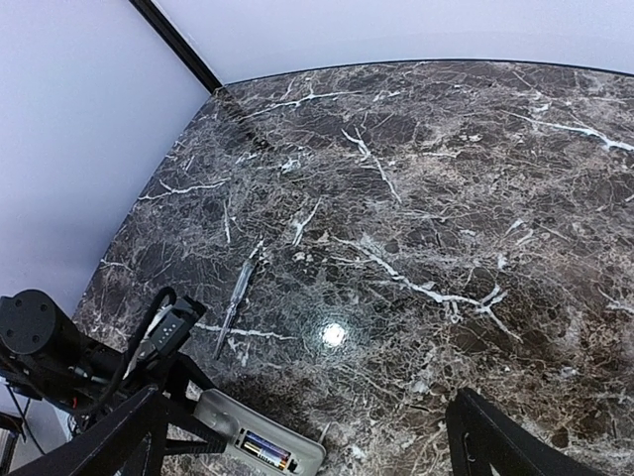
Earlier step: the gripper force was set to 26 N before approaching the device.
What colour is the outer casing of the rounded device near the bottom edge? The casing is a pale whitish grey.
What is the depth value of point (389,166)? 405mm
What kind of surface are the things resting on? They are on a glossy, dark surface with a pale-veined marble pattern.
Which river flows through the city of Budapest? The Danube
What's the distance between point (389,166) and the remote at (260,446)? 344mm
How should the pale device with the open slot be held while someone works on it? Steadily, without squeezing hard
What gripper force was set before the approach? The gripper force was set to 26 N.
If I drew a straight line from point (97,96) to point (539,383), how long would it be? 880mm
